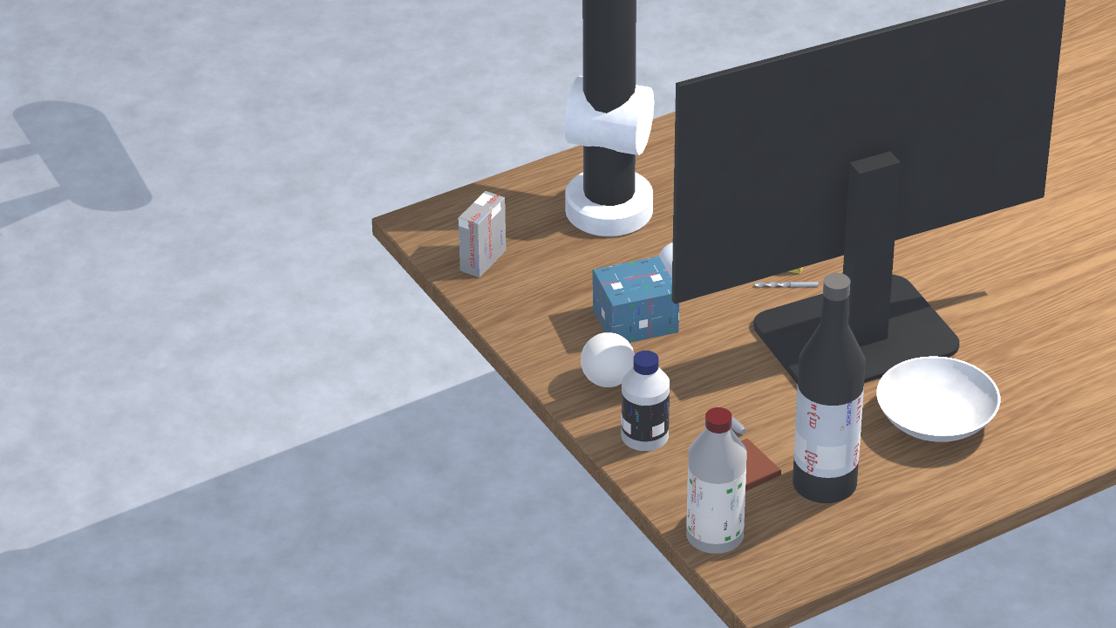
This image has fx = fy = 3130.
From the viewpoint of this photo, the bowl at (x=938, y=398) is 3.8 m away.
From the viewpoint of this photo, the bottle at (x=716, y=486) is 3.5 m away.
From the viewpoint of this photo, the box at (x=636, y=299) is 3.9 m away.
From the viewpoint of this photo, the surface at (x=1060, y=417) is 3.8 m away.
